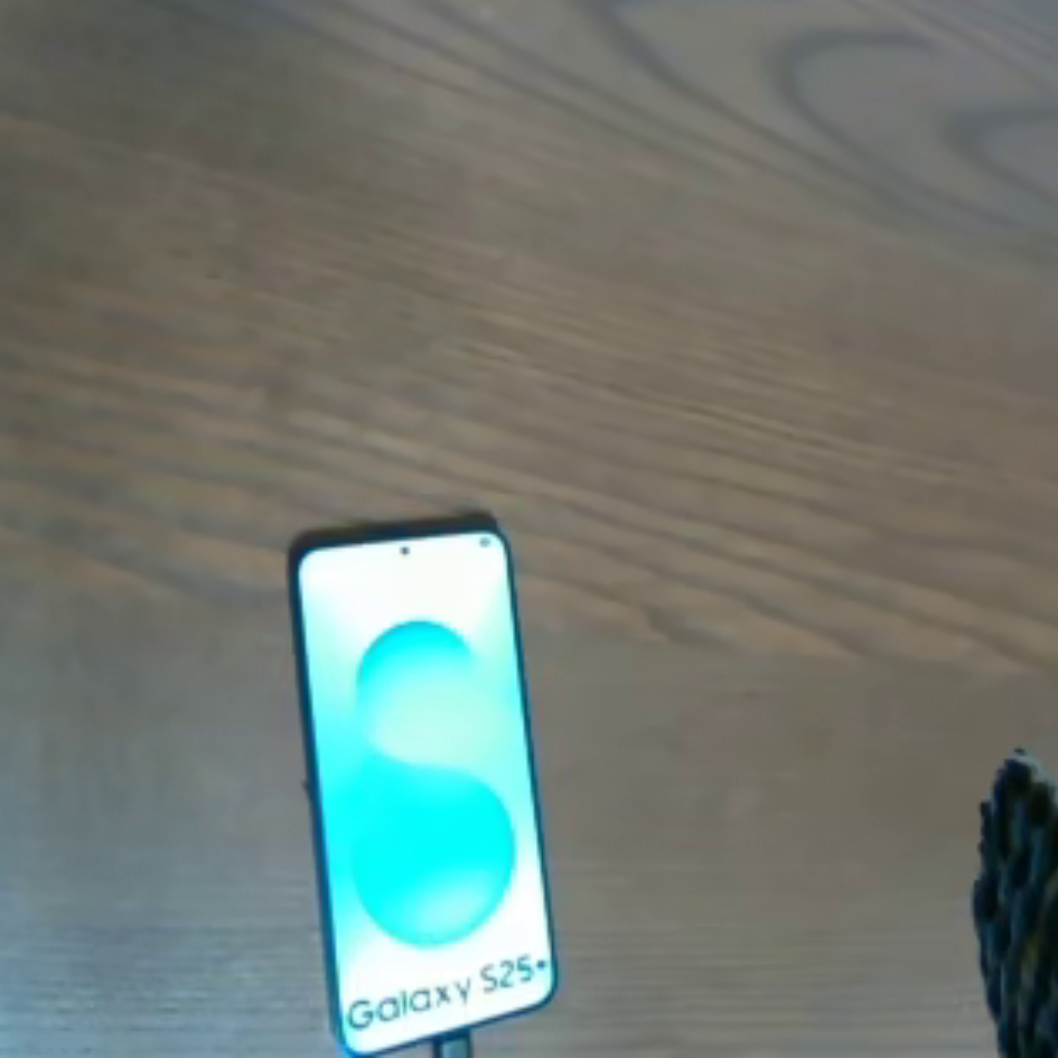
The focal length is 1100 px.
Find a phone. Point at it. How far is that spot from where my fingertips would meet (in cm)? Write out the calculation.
Where the fingertips would meet: at (468, 841), depth ≈ 9.5 cm
Phone: at (414, 690), depth ≈ 35.1 cm
Forward = object depth − fingertip depth = 35.1 − 9.5 = 25.6 cm
Right of the fingertips ≈ -2.0 cm
Down from the fingertips ≈ 4.2 cm
Total distance = √(forward² + right² + down²) = √(25.6² + (-2.0)² + 4.2²) = 26.0 cm
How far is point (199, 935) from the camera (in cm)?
32.1
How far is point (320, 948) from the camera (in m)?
0.34
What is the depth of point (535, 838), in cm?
36.2
